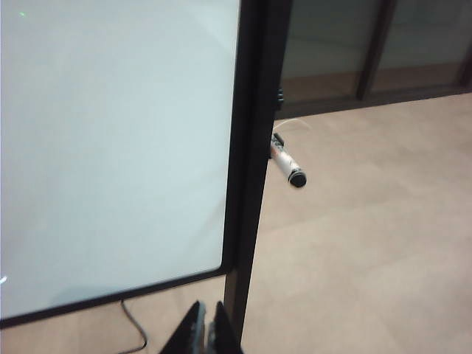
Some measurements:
sideways alignment to the marker pen at pixel (287, 167) (centimetres; count right as positive) = 4.8
remaining TCP advance to the marker pen at pixel (287, 167) (centimetres) = 20.1
measured fingertip distance to the whiteboard at pixel (111, 147) (centimetres) = 21.8
the dark post at pixel (251, 147) L/R of the gripper = right
